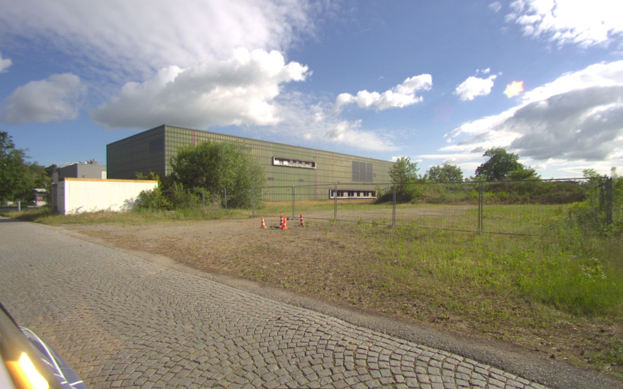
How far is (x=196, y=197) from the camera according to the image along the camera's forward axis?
2681cm

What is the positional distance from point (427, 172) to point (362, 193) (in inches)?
673

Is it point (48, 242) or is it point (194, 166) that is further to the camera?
point (194, 166)

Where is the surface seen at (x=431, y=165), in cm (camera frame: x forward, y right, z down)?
(7559, 2904, -639)

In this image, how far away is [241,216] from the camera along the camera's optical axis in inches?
814

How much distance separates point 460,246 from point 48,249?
11.0 meters

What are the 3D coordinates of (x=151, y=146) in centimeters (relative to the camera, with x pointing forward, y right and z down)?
(4342, -2089, -615)

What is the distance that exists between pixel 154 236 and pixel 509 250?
11.1 m

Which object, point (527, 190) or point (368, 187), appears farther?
point (368, 187)

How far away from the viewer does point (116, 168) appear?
52.7 meters

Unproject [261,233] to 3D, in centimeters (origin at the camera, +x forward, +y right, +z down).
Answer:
(1169, -163, 142)

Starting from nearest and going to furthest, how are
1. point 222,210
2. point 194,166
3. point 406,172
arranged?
point 222,210 < point 194,166 < point 406,172

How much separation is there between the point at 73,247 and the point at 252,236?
515 centimetres

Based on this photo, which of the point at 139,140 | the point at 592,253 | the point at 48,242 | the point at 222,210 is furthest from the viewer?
the point at 139,140

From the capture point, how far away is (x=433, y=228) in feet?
37.8

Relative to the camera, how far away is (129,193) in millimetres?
24530

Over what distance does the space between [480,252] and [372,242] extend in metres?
2.98

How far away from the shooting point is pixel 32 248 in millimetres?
9136

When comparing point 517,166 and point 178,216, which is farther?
point 517,166

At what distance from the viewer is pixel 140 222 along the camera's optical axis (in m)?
17.9

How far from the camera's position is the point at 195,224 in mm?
16500

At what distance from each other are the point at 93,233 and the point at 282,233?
800 cm

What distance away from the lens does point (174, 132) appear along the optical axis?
4177 centimetres
